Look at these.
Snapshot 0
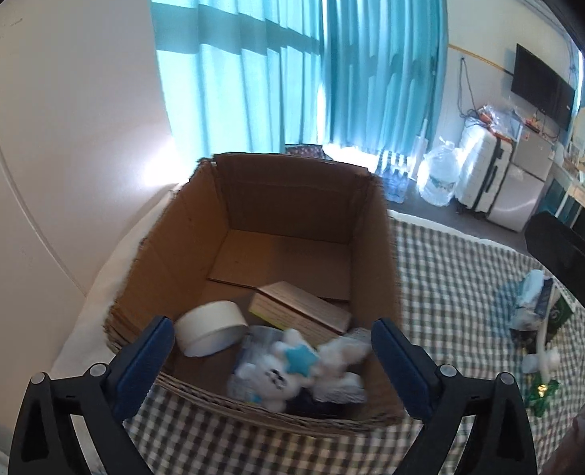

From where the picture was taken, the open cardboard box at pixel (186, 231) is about 10.6 inches away.
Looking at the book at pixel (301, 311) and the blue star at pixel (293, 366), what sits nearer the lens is the blue star.
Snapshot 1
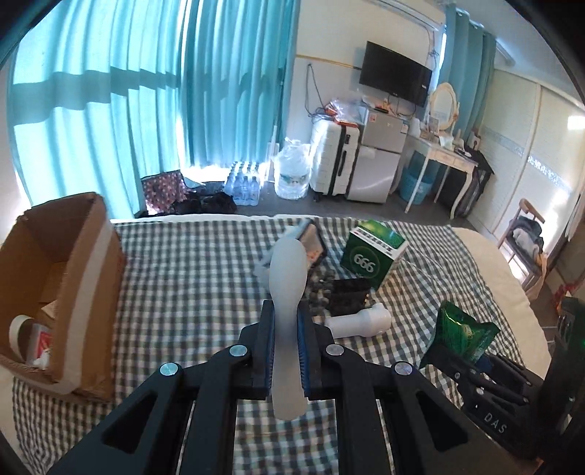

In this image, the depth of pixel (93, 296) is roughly 7.9 inches.
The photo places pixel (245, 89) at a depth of 58.7 inches.
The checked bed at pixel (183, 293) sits 12.7 inches from the camera.
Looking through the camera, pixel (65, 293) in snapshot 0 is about 10.0 inches away.
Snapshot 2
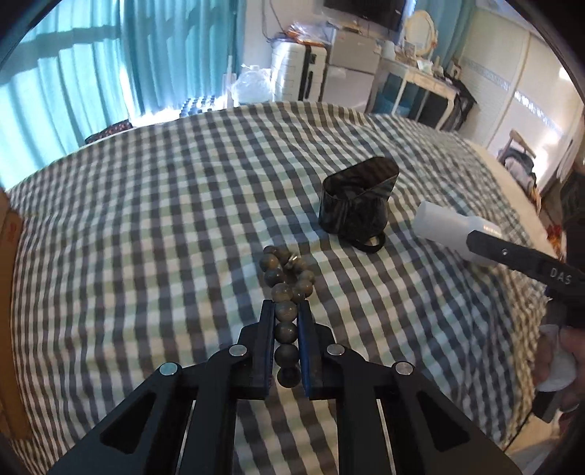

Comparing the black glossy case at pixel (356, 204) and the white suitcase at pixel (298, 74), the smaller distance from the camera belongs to the black glossy case.
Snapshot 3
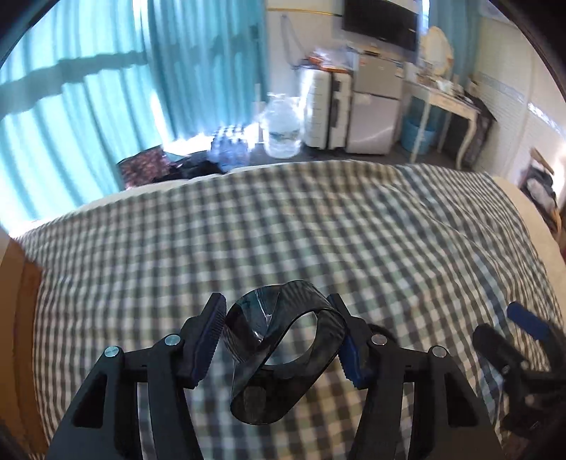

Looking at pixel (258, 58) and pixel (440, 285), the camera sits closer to pixel (440, 285).
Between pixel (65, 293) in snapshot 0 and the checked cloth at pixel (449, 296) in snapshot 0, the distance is 23.9 inches.
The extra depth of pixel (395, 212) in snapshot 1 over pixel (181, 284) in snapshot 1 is 58.1 inches.
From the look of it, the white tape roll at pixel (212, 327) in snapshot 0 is 8.5 inches from the camera.
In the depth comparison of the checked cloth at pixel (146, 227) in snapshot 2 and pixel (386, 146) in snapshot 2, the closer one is the checked cloth at pixel (146, 227) in snapshot 2.
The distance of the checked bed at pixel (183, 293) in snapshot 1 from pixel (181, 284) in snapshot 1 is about 0.6 inches.
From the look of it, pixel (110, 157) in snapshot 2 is 7.5 inches from the camera.
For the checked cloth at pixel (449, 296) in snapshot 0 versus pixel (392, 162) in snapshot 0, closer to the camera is the checked cloth at pixel (449, 296) in snapshot 0.
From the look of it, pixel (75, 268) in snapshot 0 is 10.9 inches from the camera.
